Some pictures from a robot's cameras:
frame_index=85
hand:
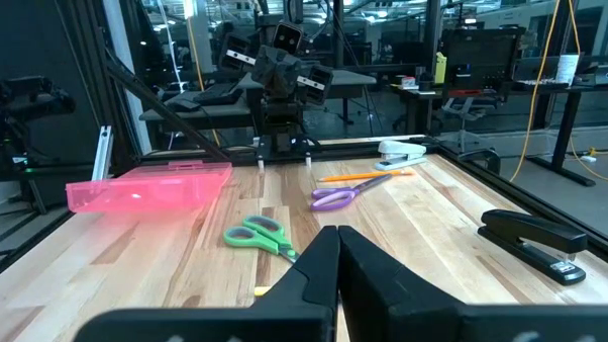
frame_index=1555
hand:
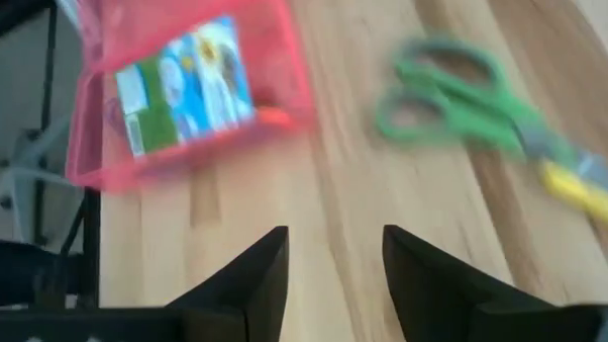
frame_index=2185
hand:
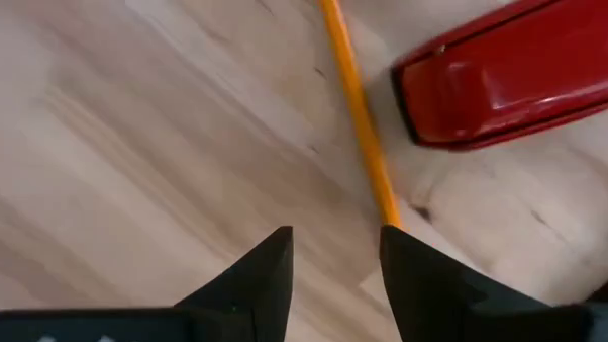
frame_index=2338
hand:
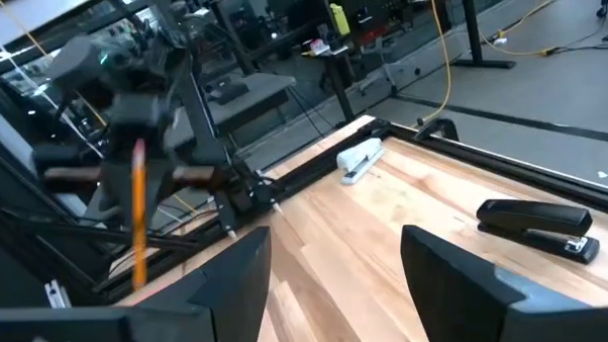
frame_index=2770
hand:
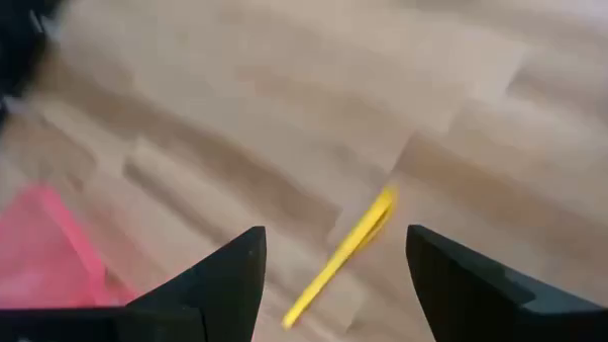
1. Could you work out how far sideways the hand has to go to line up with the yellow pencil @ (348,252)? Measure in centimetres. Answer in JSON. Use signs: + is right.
{"right_cm": 2.1}
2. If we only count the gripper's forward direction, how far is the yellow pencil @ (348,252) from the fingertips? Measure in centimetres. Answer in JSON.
{"value_cm": 12.8}
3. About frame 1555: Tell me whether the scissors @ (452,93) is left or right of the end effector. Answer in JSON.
{"value": "right"}
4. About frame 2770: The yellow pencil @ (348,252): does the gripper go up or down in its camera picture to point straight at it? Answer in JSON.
{"value": "down"}
